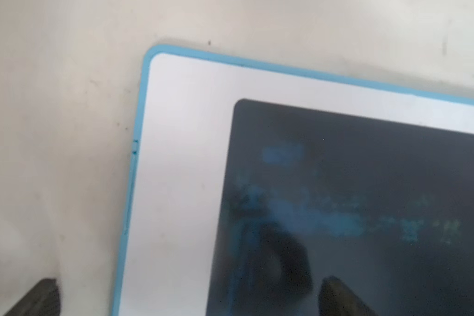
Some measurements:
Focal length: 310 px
From the end effector fingertips to the tablet at (466, 207) it is 9.5 cm.
